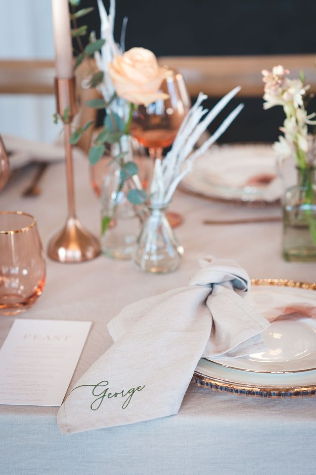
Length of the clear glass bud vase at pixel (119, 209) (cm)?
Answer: The span of the clear glass bud vase at pixel (119, 209) along its longest direction is 17 centimetres.
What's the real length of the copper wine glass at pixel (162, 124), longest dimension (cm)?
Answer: In real life, the copper wine glass at pixel (162, 124) is about 23 centimetres long.
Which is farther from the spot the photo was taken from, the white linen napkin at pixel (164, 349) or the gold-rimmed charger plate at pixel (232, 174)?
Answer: Comparing the gold-rimmed charger plate at pixel (232, 174) and the white linen napkin at pixel (164, 349), the more distant object is the gold-rimmed charger plate.
